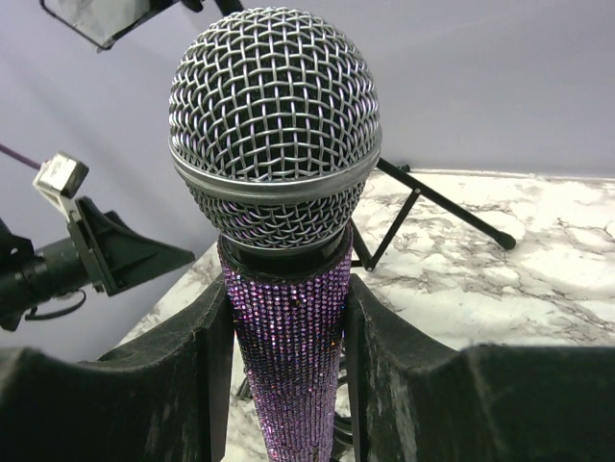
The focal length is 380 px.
Which is farther from the spot the photo was taken from, the spot at 50,83 or the microphone at pixel 288,317?
[A] the microphone at pixel 288,317
[B] the spot at 50,83
=> [B]
Depth to the spot at 223,63, please.
[A] 40mm
[B] 251mm
[C] 136mm
[D] 74mm
=> [D]
I'd like to know how much farther the spot at 44,203 is than the spot at 550,53 from where the camera is.
[A] 205mm
[B] 97mm
=> [A]
